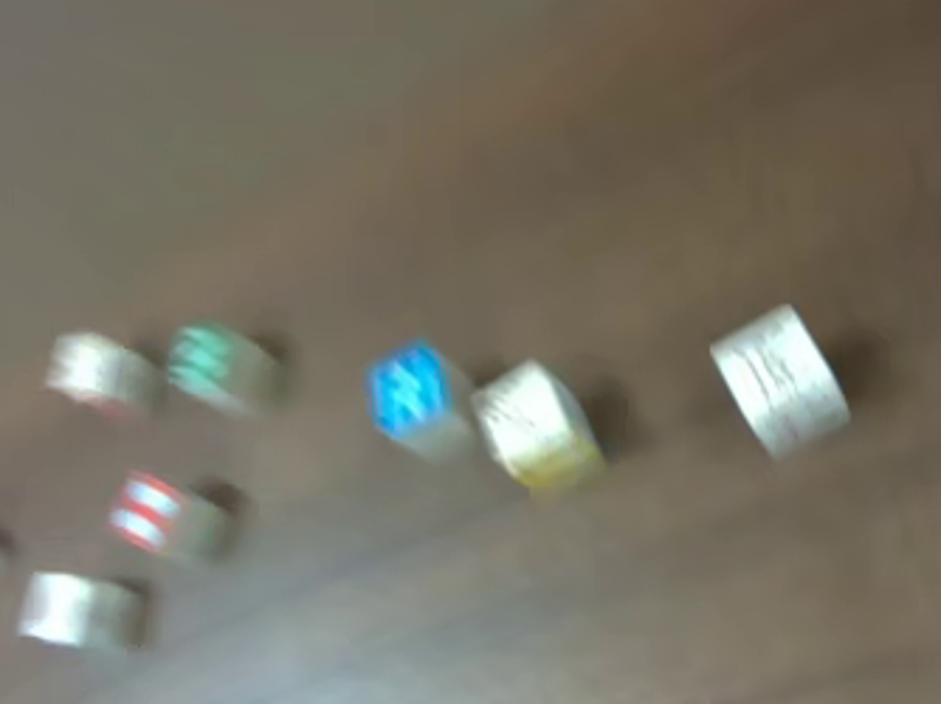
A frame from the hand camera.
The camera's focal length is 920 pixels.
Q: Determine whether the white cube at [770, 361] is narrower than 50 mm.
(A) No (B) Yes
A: B
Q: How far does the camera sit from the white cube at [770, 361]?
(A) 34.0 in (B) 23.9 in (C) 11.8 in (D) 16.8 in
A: C
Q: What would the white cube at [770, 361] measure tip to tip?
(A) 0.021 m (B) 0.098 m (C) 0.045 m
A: C
